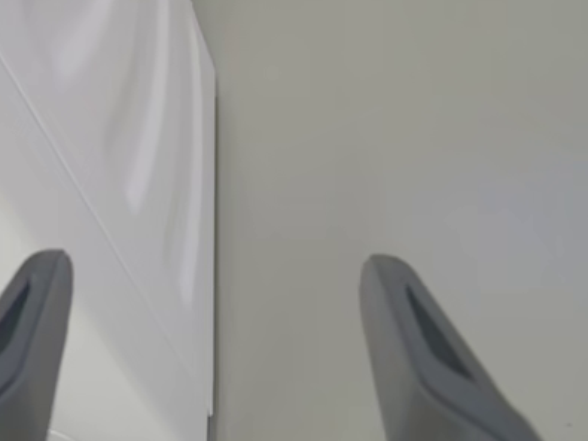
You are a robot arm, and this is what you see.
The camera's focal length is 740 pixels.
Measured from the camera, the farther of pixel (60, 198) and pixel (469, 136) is pixel (469, 136).
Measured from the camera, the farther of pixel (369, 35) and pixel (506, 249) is pixel (369, 35).
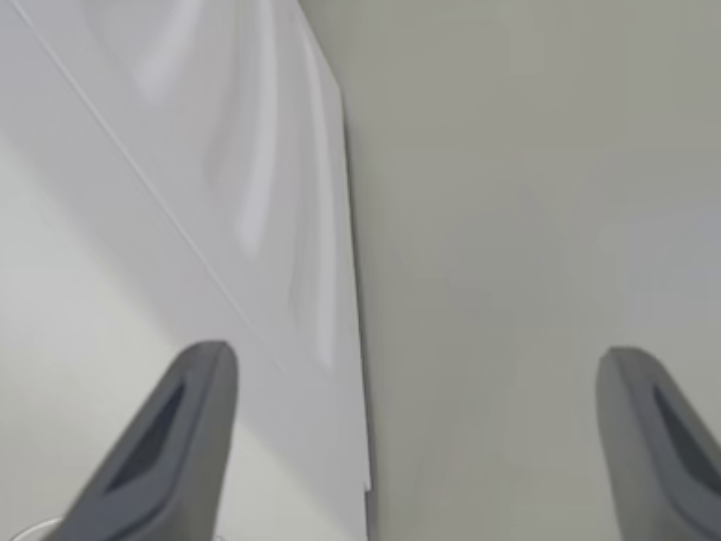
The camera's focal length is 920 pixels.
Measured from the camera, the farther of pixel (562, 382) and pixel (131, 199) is pixel (562, 382).
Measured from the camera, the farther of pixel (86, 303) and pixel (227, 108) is pixel (227, 108).
